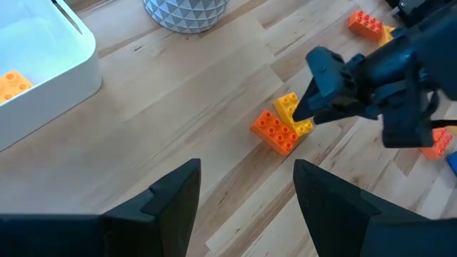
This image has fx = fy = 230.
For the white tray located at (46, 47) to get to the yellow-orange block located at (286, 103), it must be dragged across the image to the right.
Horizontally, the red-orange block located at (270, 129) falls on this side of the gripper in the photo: right
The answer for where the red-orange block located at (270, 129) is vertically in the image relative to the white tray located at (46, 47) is down.
